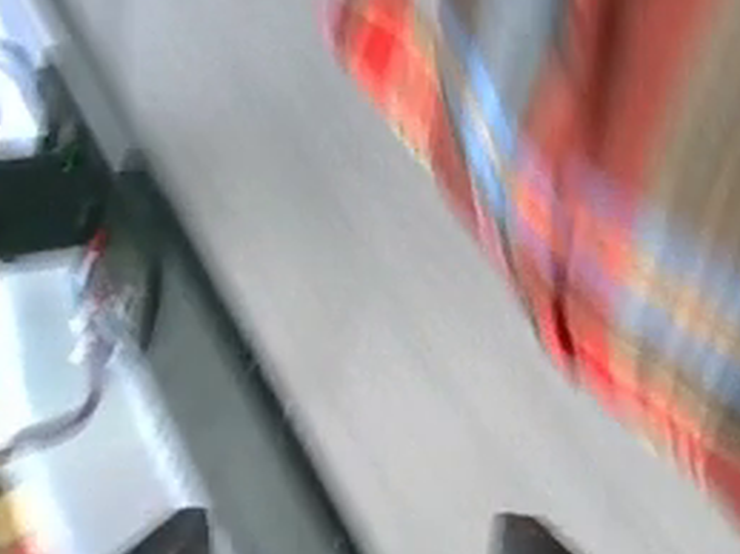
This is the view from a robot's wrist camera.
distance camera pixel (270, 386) 17.9 in
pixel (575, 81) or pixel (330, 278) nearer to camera Pixel (575, 81)
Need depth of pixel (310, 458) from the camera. 16.9 in
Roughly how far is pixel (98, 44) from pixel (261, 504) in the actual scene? 10.5 in
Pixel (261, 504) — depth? 19.2 in
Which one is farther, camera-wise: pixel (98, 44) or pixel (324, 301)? Pixel (98, 44)
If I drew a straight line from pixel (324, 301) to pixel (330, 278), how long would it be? 0.5 in
